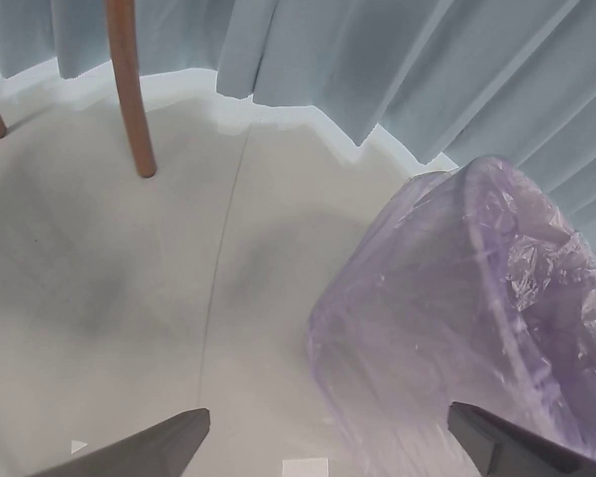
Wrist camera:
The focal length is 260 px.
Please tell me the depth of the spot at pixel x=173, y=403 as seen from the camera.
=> 22.4 cm.
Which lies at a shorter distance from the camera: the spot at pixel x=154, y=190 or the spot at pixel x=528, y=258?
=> The spot at pixel x=528, y=258.
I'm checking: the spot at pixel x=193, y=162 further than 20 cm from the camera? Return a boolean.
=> True
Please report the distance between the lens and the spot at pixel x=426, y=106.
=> 47.9 cm.
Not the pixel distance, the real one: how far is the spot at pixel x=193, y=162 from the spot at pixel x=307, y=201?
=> 18.6 cm.
